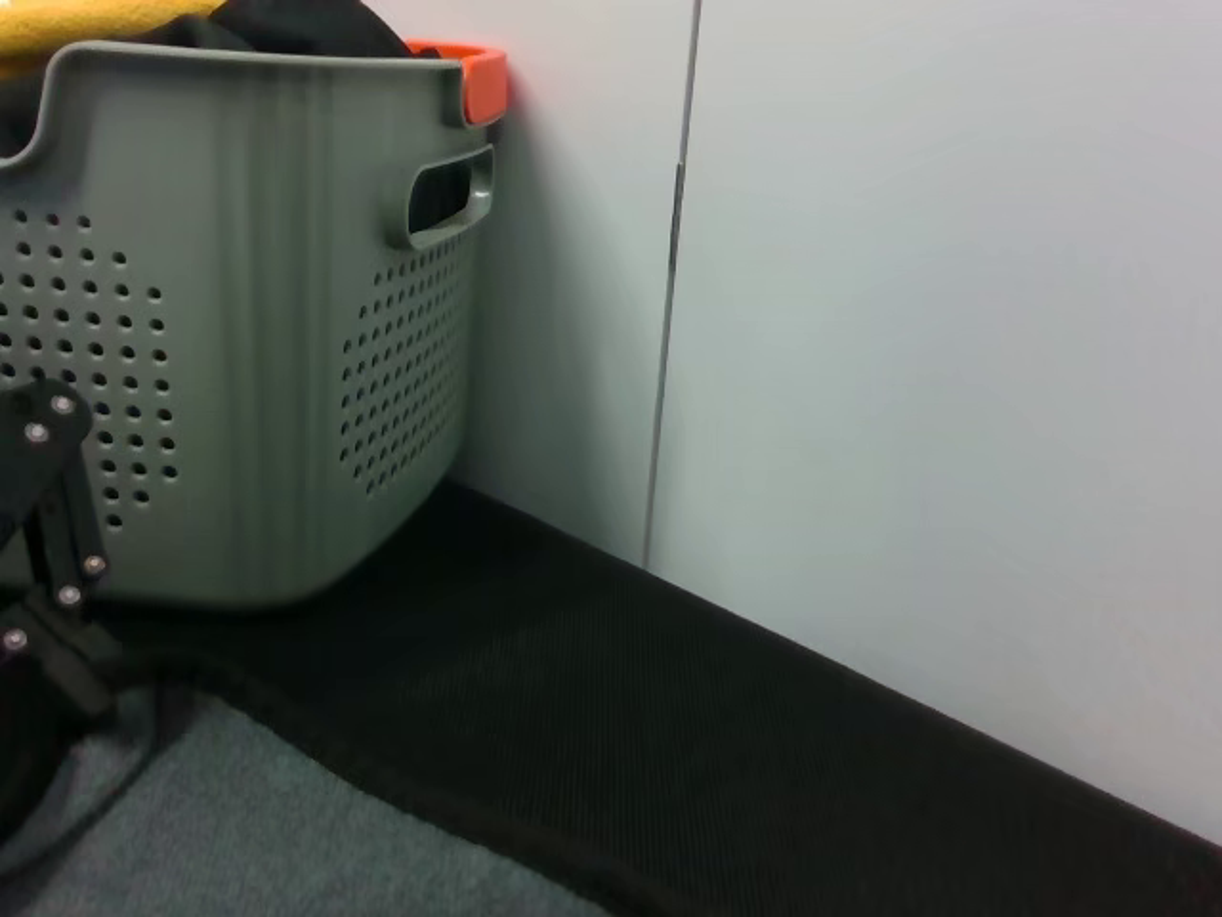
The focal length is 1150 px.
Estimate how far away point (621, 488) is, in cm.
53.6
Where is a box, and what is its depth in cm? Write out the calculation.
Location: (249, 325)
Edge pixels: (230, 607), (255, 54)
Apparent size = √((255 - 230)² + (607 - 54)²) = 554 px
Actual size ≈ 18.7 cm
Depth = focal length · actual size / apparent size = 1150 · 18.7 / 554 = 38.8 cm
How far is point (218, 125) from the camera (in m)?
0.34
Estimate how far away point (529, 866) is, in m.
0.31
